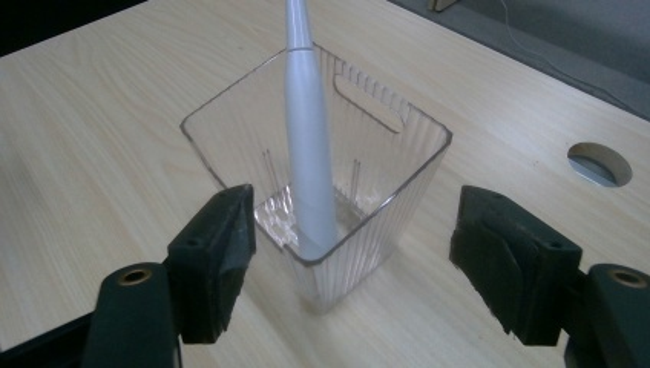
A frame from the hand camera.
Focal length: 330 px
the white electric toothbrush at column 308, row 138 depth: 18cm
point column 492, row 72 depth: 35cm
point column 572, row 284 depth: 7cm
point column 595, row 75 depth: 151cm
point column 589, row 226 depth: 25cm
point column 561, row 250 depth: 7cm
